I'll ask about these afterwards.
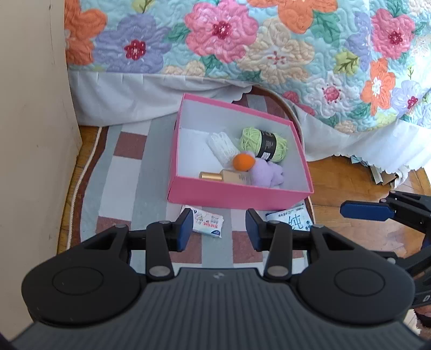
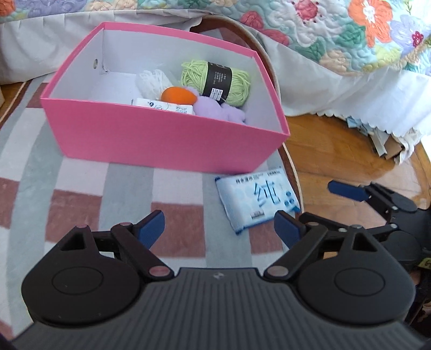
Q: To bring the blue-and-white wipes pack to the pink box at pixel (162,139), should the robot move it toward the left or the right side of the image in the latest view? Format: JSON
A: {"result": "left"}
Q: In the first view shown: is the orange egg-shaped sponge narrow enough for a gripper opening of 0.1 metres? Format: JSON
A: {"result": true}
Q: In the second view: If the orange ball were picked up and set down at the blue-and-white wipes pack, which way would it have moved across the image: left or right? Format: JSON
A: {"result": "right"}
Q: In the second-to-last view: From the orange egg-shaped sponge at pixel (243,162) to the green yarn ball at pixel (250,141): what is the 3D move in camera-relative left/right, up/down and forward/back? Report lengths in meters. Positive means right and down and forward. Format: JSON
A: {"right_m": 0.021, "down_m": -0.049, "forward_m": 0.026}
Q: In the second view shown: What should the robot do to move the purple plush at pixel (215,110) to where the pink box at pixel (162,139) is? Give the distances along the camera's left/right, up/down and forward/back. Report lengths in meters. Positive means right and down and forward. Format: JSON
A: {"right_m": -0.058, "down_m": 0.058, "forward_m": -0.092}
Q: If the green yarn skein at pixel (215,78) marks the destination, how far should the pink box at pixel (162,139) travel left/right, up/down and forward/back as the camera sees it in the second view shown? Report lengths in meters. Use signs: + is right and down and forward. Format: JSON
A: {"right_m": 0.058, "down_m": -0.113, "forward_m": 0.092}
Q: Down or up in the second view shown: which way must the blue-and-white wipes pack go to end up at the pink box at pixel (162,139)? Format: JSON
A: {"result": "up"}
